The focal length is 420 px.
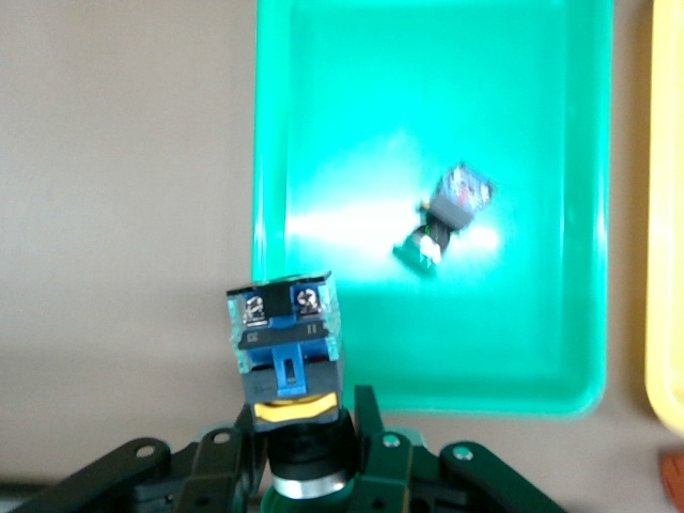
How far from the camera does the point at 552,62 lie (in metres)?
0.314

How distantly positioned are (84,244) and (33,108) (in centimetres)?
11.9

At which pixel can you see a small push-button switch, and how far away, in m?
(283,337), 0.110 m

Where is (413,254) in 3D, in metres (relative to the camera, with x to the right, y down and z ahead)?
(0.052, -0.003, 0.318)

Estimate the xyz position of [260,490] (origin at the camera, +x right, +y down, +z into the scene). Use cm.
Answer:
(-6.1, 16.6, 29.4)

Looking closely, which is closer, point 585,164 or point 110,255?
point 585,164

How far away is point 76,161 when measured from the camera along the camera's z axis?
0.332m

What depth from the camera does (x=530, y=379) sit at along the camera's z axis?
30.9 centimetres

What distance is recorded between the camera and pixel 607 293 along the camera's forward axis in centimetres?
30.9

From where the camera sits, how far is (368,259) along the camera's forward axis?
32.0 centimetres

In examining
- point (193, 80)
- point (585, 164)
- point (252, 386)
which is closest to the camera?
point (252, 386)

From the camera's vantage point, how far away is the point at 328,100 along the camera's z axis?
1.054ft

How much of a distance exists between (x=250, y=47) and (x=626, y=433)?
41.4 centimetres

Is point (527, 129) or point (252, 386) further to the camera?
point (527, 129)

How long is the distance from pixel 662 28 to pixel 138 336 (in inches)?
17.43

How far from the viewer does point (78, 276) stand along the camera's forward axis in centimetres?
33.1

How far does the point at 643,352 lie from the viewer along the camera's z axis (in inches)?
12.10

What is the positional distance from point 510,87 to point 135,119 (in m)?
0.296
